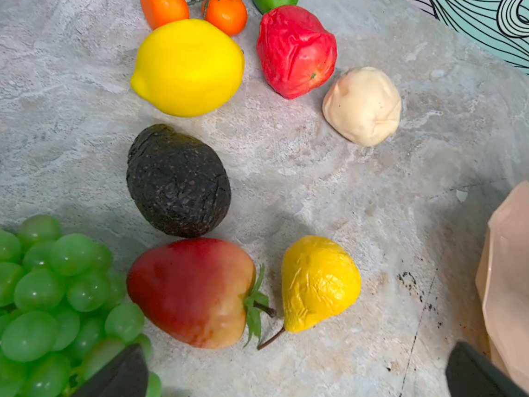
Keeping the beige ball fixed, does the gripper need to slide rightward to come in line with it? Yes or no?
yes

When the beige ball is moved to the red apple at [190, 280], is the motion up or down in the image?
down

Right or left — which way should the gripper go to line up with the red apple?
left

In comparison to the red apple, how is the beige ball placed relative to the camera: farther or closer?
farther

